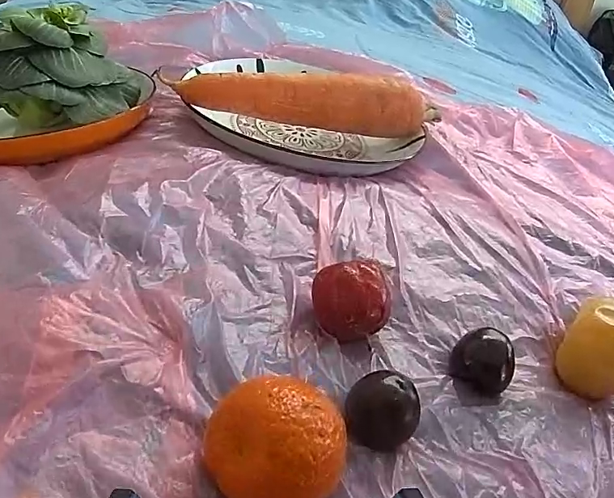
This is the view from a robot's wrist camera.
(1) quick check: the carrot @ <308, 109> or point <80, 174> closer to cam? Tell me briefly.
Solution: The closer one is point <80, 174>.
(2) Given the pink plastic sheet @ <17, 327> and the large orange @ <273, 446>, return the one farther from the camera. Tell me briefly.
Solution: It's the pink plastic sheet.
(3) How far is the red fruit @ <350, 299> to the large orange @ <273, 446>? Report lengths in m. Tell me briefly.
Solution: 0.083 meters
